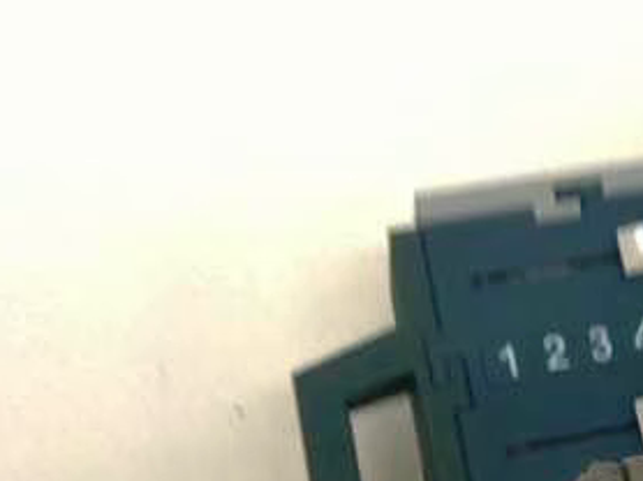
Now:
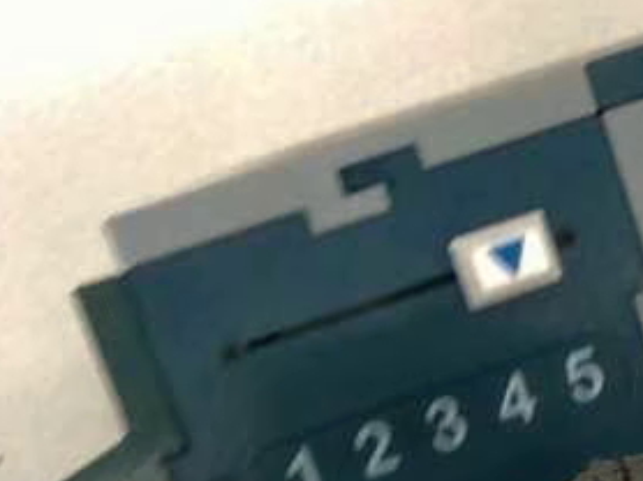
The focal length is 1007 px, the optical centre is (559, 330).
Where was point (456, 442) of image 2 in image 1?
[606, 356]
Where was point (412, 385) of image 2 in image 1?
[582, 318]
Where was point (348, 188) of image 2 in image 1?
[558, 200]
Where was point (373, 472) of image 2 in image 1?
[553, 367]
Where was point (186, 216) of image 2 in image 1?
[463, 199]
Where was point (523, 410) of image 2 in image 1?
out of view
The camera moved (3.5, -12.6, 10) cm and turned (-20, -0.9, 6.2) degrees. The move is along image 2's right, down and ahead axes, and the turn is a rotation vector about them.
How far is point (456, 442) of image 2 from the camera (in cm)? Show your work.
Match in image 1: (606, 356)
Lens distortion: small
With the camera's turn undone = (606, 356) rotated by (20, 0.9, -6.2) degrees = (608, -13)
Disparity in y = -13 - 442 = -455 px
Pixels from centre = -13 - 330 = -343 px
Depth = (focal length * move down - pixels from centre * move ahead) / disparity = (1007 * (-12.6) - (-343) * 10) / (-455) = (-12688.2 - (-3430)) / (-455) = -9258.2 / (-455) = 20.3 cm
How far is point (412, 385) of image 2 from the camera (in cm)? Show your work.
Match in image 1: (582, 318)
Lens distortion: small
With the camera's turn undone = (582, 318) rotated by (20, 0.9, -6.2) degrees = (578, -53)
Disparity in y = -53 - 385 = -438 px
Pixels from centre = -53 - 330 = -383 px
Depth = (focal length * move down - pixels from centre * move ahead) / disparity = (1007 * (-12.6) - (-383) * 10) / (-438) = (-12688.2 - (-3830)) / (-438) = -8858.2 / (-438) = 20.2 cm
